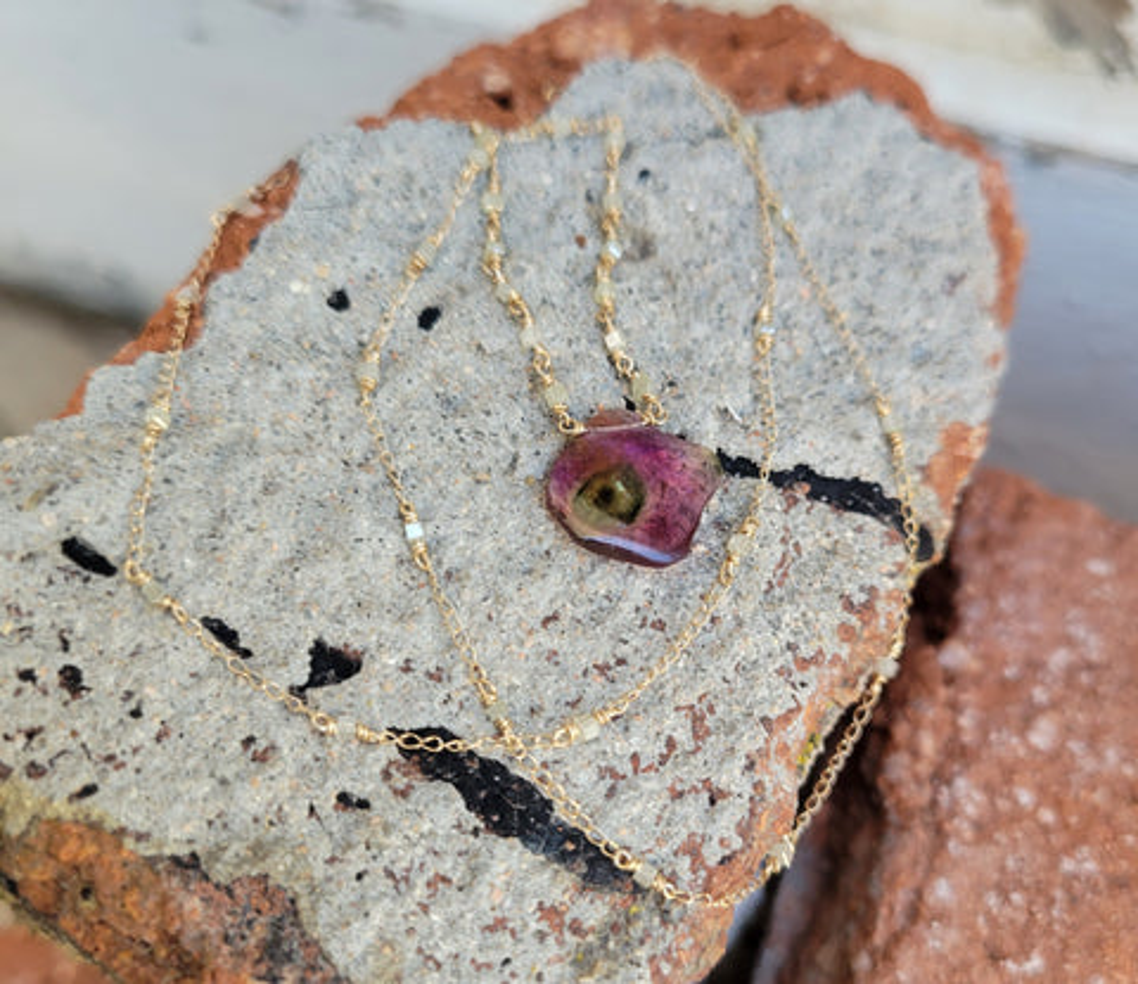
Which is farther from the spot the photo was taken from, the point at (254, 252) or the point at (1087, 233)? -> point at (1087, 233)
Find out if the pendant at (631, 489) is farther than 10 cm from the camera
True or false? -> True.
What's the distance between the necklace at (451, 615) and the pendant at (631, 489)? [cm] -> 3.0
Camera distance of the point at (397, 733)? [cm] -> 20.5
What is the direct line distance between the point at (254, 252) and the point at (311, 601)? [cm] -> 5.1
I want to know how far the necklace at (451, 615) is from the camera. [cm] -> 21.1
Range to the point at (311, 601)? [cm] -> 21.0
